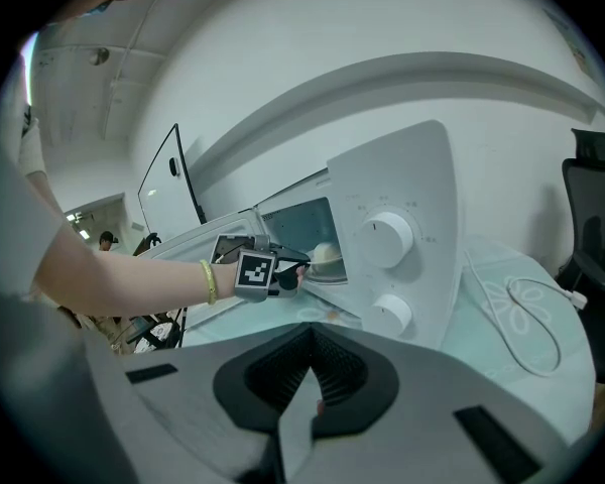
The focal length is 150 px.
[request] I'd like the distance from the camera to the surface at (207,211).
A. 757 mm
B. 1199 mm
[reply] B
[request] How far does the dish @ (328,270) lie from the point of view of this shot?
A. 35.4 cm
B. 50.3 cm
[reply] A
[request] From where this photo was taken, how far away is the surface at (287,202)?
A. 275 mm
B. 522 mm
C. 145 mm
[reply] A
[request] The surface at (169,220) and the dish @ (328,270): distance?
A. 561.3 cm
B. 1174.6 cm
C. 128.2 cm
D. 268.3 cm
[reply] C
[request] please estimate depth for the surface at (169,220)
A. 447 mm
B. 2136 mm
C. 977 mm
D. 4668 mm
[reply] C
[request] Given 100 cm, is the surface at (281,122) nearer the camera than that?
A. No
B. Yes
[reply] B
